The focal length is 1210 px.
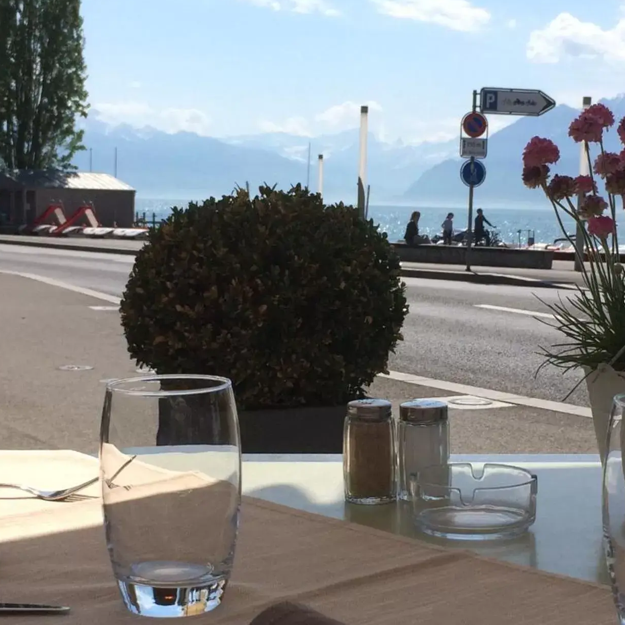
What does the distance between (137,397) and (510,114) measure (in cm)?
1623

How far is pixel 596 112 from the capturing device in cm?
186

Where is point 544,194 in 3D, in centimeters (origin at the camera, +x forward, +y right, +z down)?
(183, 35, -18)

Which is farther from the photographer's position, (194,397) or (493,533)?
(493,533)

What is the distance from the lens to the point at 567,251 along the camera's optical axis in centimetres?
2968

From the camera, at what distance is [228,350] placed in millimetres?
3731

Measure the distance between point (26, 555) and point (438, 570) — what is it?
1.55ft

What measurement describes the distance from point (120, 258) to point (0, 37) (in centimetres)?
1889

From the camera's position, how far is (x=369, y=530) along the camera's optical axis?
4.87 feet

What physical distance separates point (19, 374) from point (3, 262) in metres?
15.8

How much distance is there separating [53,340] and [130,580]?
10.1m

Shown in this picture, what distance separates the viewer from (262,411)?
3.72 meters

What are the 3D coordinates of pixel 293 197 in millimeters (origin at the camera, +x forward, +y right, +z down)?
(3984, -60, -377)

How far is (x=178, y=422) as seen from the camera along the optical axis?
3.70ft

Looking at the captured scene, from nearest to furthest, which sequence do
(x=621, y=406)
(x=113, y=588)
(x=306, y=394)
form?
(x=621, y=406)
(x=113, y=588)
(x=306, y=394)

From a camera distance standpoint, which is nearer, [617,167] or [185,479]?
[185,479]

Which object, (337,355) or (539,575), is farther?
(337,355)

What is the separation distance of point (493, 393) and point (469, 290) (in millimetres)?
9082

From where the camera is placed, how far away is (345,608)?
1.20m

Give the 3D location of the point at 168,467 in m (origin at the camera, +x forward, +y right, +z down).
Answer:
(1.13, -0.13, 0.15)

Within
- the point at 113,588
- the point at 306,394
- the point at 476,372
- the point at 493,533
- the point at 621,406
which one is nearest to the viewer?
the point at 621,406

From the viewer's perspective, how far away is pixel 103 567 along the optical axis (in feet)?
4.38

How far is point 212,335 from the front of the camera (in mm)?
3738
